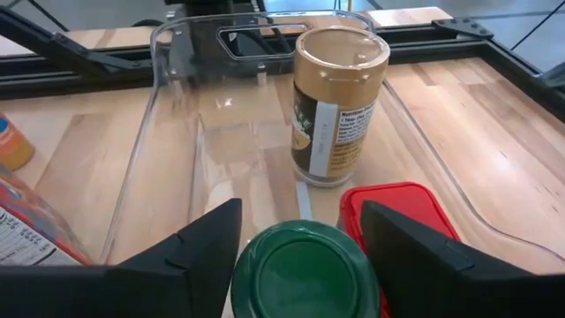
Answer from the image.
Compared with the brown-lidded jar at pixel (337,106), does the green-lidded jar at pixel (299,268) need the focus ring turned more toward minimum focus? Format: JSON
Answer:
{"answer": "yes"}
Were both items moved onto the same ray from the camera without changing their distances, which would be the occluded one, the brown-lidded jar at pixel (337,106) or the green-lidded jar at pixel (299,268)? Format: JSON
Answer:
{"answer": "the brown-lidded jar"}
